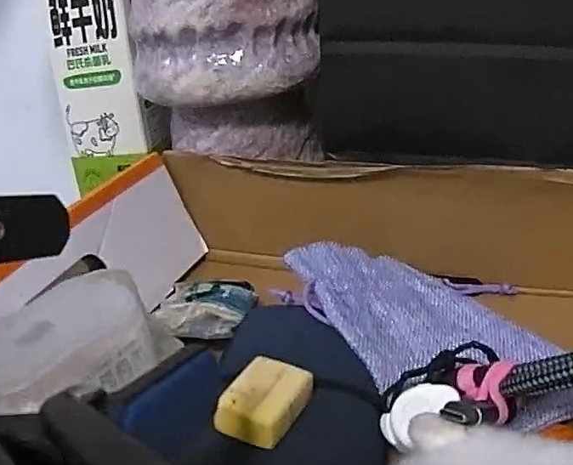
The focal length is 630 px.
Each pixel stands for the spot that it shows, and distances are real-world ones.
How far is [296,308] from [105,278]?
0.091 metres

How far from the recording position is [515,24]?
293mm

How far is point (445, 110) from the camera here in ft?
1.070

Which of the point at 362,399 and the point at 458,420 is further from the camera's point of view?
the point at 362,399

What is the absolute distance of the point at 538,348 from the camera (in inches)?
10.12

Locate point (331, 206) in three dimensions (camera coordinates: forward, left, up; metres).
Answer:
(0.346, -0.025, 0.014)

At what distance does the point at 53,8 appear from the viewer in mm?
430

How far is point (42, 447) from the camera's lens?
0.085 m

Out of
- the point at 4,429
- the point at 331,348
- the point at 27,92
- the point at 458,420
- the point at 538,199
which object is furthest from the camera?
the point at 27,92

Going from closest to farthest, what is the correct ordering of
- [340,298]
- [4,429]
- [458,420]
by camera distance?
[4,429]
[458,420]
[340,298]

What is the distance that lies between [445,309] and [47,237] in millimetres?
182

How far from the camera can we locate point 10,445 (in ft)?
0.277

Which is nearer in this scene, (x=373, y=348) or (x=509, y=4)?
(x=373, y=348)

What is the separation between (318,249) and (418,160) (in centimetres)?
8.9

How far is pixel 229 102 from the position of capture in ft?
1.257

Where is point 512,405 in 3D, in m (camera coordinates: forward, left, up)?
(0.198, -0.074, -0.059)

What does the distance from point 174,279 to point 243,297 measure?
0.069 metres

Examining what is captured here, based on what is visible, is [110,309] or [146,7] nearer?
[110,309]

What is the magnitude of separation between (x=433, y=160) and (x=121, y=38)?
0.239m

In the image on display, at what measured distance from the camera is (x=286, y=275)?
0.369 m

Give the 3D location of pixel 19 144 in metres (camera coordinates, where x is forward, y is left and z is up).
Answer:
(0.684, 0.315, 0.095)

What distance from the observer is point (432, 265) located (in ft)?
1.103

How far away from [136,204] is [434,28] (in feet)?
0.627
